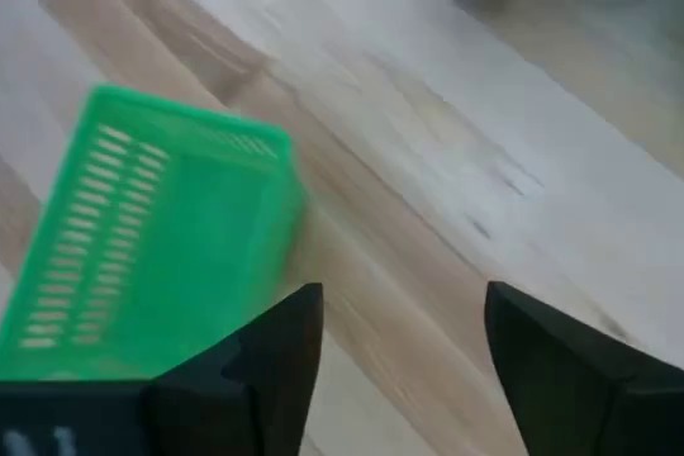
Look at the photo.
Which way must you shift to be aligned with the green basket at 157,253: left or right? Reply in plain English.
Answer: The green basket at 157,253 lies to the gripper's left.
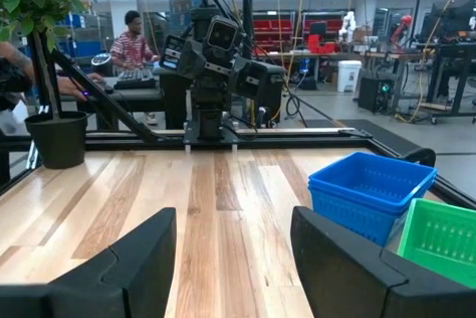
Which way must you shift to be aligned with the green basket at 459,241: left or right? Reply in plain English.
Answer: The green basket lies to the gripper's right.
